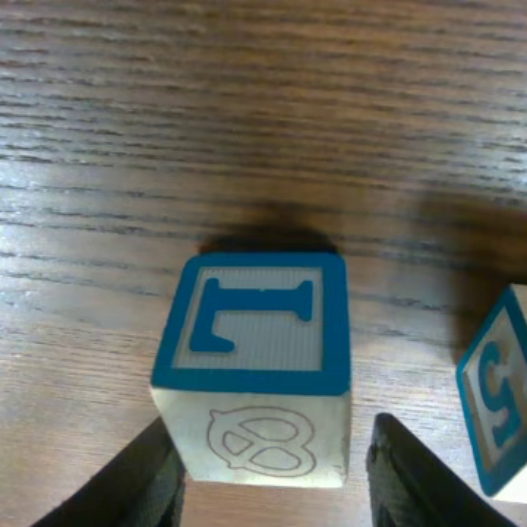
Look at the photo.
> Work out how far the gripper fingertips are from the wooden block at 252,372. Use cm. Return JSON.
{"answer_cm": 2.9}
